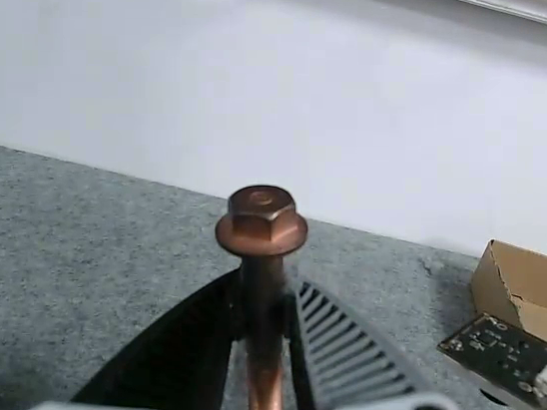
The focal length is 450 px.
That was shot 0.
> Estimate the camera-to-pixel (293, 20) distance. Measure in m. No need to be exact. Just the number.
0.41
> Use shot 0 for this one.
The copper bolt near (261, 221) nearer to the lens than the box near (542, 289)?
yes
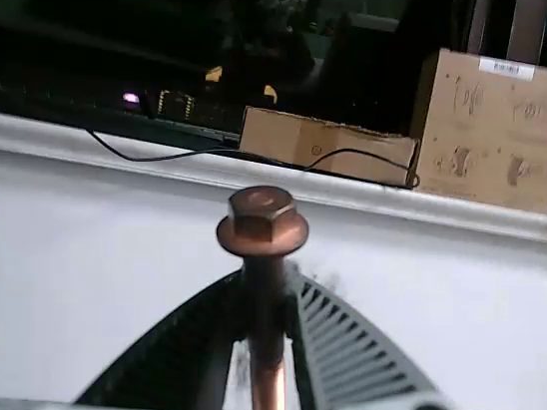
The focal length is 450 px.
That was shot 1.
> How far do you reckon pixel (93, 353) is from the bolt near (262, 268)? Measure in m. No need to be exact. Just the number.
0.41
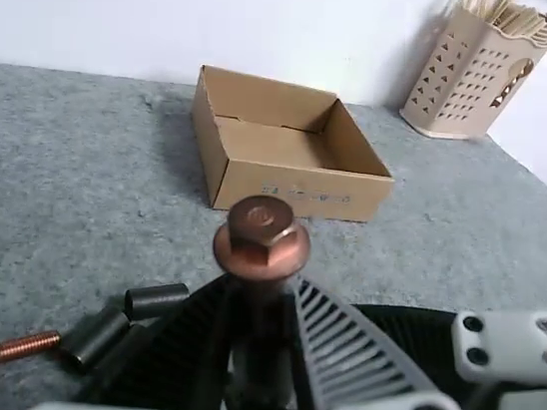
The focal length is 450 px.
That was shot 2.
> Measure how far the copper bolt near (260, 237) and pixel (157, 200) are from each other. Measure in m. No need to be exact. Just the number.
0.28
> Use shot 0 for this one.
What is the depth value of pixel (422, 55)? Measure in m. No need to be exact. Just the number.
0.41
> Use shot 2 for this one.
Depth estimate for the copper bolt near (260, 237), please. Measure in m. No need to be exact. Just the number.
0.10
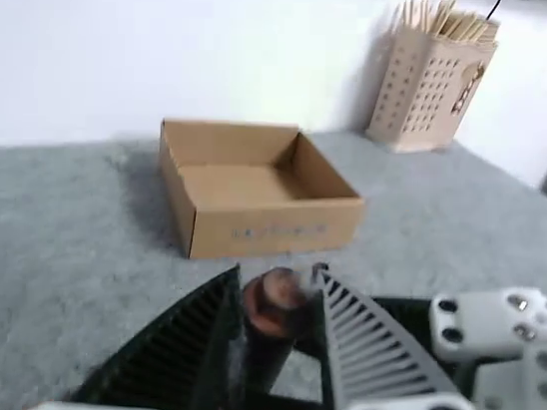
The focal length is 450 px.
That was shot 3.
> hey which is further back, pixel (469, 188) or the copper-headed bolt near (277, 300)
pixel (469, 188)
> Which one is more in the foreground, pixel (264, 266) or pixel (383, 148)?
pixel (264, 266)
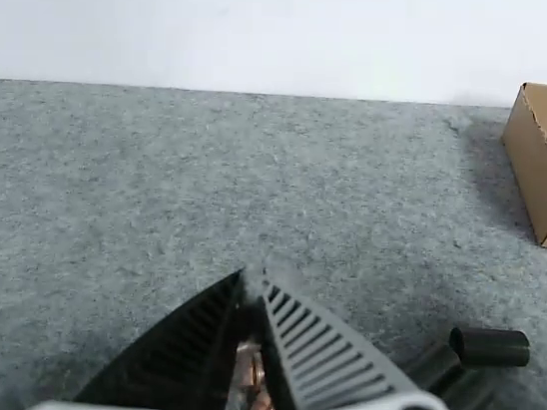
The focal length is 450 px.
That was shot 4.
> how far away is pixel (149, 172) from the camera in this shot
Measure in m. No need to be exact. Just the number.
0.34
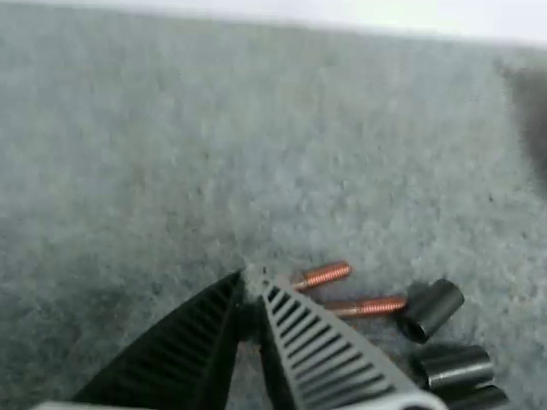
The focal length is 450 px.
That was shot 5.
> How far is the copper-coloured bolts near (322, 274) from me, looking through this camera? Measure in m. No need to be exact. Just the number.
0.24
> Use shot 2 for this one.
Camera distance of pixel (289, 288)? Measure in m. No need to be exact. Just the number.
0.12
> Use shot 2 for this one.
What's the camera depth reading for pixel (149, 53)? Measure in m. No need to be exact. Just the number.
0.49
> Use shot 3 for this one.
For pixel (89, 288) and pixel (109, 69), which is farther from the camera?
pixel (109, 69)
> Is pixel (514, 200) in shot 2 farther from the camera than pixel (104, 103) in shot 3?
yes
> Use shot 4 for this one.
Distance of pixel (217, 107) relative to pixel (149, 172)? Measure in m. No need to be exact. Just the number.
0.12
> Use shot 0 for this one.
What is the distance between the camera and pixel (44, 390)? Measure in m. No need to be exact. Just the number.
0.24
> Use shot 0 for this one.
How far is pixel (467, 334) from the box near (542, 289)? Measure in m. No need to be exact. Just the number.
0.31
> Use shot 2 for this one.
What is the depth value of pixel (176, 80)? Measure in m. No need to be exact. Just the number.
0.52
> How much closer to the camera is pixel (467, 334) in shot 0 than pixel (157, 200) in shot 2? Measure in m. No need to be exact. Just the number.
0.20
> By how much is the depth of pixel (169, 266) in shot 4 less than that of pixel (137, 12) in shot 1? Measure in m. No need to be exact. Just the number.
0.37
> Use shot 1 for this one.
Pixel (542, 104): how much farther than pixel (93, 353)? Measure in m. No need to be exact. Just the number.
0.09
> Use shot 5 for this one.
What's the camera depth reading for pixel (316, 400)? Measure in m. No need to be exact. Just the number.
0.08
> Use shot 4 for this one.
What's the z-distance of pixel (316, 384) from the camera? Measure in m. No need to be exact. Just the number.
0.09
